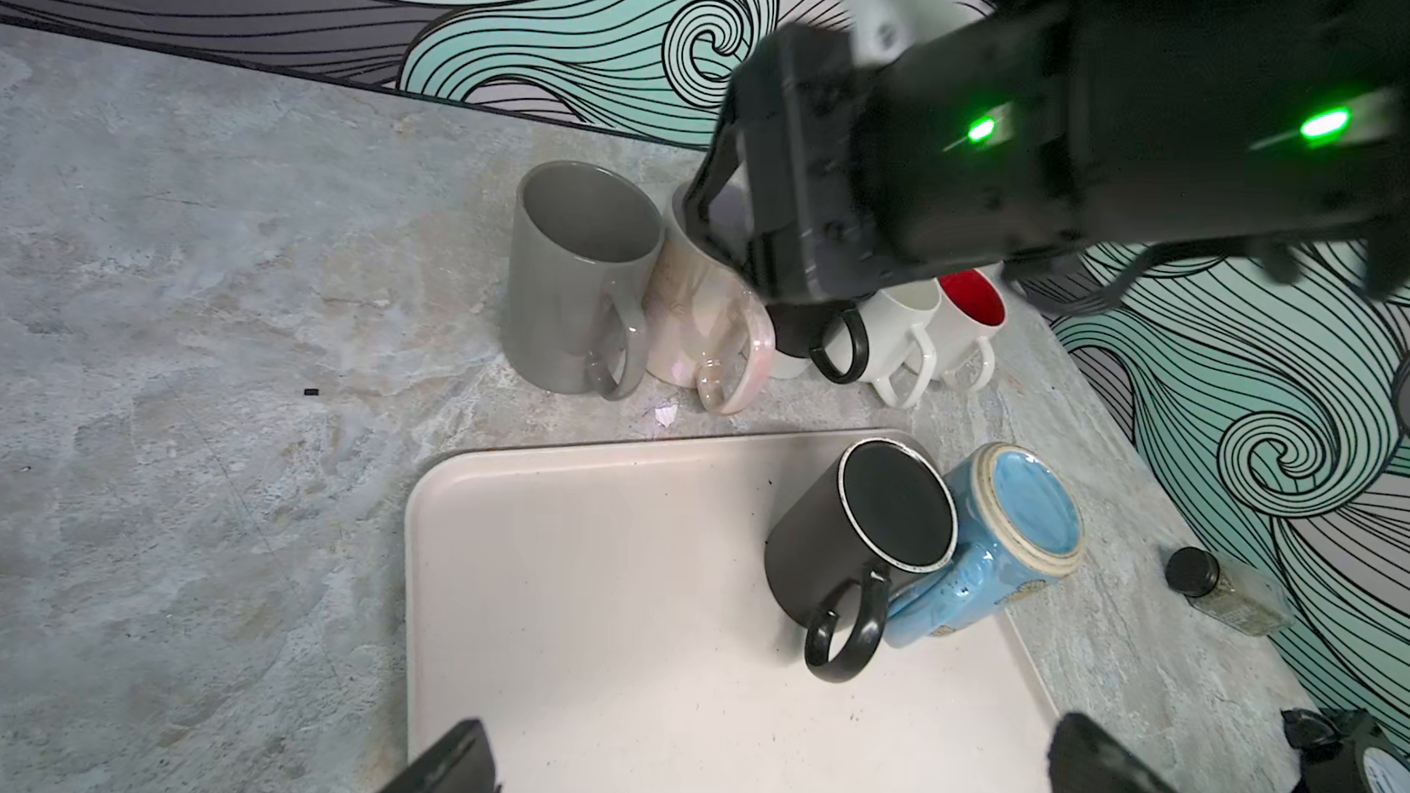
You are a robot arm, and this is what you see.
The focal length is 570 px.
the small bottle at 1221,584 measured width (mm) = 55
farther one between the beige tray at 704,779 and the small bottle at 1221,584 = small bottle
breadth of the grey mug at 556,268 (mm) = 81
